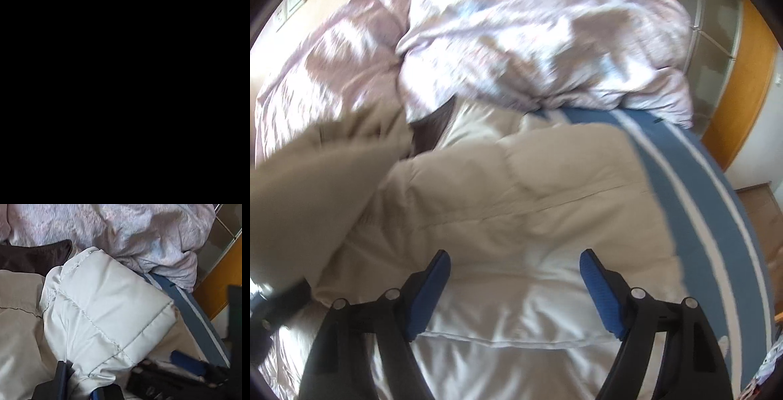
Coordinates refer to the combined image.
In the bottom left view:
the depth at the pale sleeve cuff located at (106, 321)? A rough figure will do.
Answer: I'd estimate 10 centimetres.
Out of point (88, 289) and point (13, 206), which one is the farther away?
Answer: Point (13, 206) is further away.
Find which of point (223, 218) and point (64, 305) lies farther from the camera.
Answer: Point (223, 218) is more distant.
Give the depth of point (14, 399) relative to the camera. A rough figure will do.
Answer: Its depth is about 10 centimetres.
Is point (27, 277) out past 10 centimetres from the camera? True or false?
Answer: True
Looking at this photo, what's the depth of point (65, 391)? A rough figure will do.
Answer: 9 centimetres, roughly.
